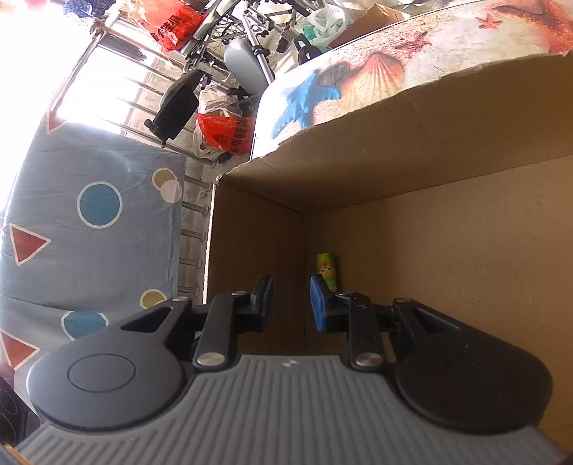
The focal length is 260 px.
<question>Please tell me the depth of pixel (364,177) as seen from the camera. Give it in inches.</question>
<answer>8 in.</answer>
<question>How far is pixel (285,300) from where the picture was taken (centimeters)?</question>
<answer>25 cm.</answer>
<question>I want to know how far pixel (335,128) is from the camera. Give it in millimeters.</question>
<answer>147 mm.</answer>
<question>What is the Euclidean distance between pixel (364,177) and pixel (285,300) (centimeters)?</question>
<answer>13 cm.</answer>
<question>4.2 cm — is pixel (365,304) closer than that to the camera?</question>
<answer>No.</answer>
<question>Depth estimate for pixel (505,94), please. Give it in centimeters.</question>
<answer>9 cm.</answer>
